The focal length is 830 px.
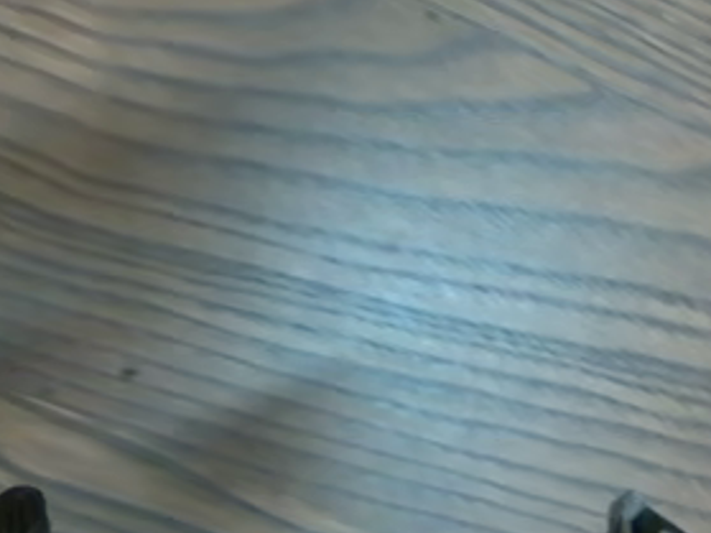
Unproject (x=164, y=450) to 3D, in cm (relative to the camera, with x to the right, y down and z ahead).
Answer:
(-4.2, 4.1, 18.4)

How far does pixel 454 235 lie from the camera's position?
0.651 feet

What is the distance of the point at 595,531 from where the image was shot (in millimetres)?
201

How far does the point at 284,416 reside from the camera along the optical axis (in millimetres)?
189

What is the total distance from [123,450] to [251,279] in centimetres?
4.7

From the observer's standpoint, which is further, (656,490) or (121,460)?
(656,490)

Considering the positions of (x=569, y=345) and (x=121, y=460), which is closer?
(x=121, y=460)

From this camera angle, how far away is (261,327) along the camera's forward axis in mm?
189

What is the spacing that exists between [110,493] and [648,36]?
0.170m

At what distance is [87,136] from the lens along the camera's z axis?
0.185m

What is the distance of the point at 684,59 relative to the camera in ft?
0.696

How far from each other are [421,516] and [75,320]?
0.090m

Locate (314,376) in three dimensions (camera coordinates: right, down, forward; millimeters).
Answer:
(-9, 25, 191)

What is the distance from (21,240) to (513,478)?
125 millimetres

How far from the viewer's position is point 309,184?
193 mm

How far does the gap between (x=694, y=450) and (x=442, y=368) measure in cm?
6.8

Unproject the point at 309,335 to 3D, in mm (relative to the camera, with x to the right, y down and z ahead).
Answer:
(-11, 16, 191)

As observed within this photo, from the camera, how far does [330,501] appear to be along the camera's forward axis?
19.0 centimetres

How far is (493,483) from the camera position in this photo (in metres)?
0.197

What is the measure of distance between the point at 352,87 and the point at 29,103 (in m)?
0.074
